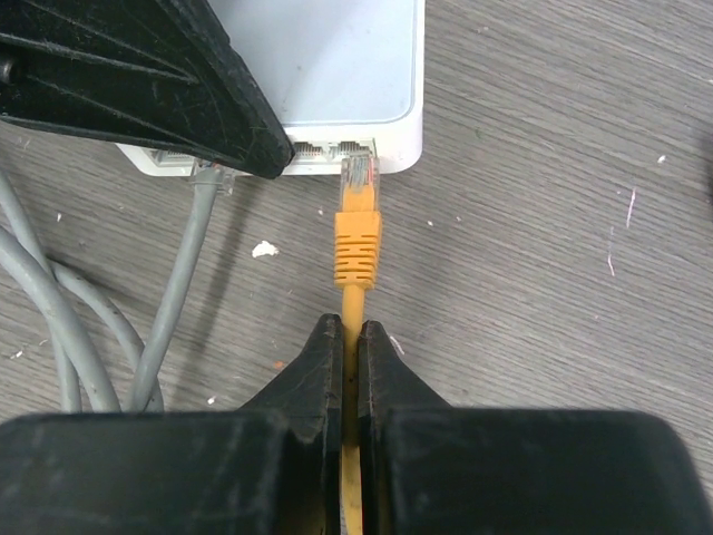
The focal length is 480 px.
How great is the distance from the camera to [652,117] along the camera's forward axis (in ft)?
0.667

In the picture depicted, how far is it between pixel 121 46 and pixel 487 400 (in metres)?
0.172

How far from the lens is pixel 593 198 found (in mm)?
200

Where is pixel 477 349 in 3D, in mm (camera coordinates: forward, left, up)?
(195, -49, -33)

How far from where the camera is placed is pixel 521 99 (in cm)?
20.2

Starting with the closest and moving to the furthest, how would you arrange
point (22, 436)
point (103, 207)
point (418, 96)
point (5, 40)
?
point (22, 436), point (5, 40), point (418, 96), point (103, 207)

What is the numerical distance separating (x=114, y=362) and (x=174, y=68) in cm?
12.2

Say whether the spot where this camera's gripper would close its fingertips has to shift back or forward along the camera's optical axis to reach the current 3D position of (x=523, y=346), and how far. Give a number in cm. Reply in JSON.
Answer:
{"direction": "forward", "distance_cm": 4.6}

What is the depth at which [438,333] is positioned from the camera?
0.640ft

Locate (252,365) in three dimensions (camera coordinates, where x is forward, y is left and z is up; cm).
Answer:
(19.2, 4.1, -3.9)

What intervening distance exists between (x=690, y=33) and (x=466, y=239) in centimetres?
13.4

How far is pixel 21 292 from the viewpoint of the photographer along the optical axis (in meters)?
0.191

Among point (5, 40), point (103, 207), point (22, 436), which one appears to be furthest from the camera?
point (103, 207)

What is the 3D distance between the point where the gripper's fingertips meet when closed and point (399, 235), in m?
0.061

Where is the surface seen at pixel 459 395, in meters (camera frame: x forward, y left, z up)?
(0.194, -0.042, -0.052)

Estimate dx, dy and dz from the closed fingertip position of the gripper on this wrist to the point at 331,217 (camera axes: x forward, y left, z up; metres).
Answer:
(0.048, 0.009, 0.040)

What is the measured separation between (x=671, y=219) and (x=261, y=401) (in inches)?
7.71

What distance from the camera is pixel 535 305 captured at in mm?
197

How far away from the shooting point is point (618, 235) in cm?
20.0

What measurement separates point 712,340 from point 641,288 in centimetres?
3.8

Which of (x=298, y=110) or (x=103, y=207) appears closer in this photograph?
(x=298, y=110)

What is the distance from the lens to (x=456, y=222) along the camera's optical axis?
198mm

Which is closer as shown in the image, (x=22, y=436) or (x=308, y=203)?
(x=22, y=436)

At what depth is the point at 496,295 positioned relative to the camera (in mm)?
197

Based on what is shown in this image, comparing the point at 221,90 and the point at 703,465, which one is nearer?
the point at 221,90

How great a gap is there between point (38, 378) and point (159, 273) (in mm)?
62

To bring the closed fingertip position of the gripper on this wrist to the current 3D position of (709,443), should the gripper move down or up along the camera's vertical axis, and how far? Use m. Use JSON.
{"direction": "down", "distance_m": 0.053}
